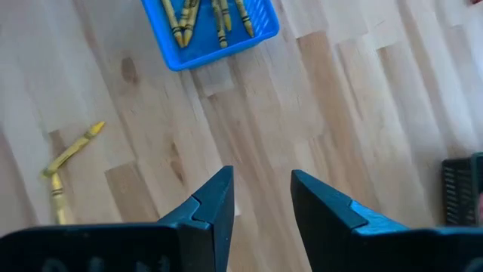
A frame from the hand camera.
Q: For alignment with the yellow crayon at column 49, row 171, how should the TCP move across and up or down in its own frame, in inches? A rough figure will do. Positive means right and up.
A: -9, -3
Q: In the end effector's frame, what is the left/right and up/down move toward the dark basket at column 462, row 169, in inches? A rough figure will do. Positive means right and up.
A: +9, -3
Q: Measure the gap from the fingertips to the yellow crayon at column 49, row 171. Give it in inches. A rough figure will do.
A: 11
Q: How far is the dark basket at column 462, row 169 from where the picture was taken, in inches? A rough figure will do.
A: 10
